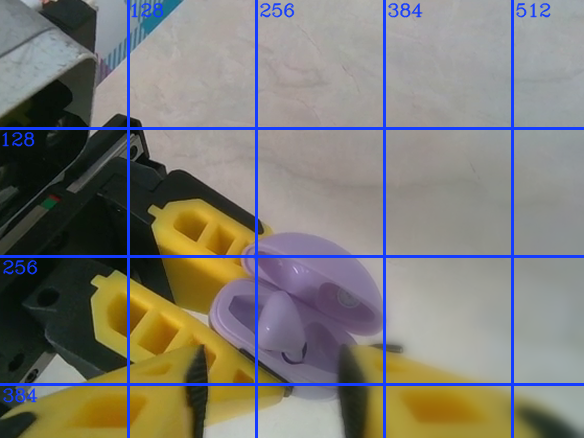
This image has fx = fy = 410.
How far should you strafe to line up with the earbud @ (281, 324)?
0.3 cm right
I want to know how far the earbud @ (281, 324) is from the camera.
12.1 cm
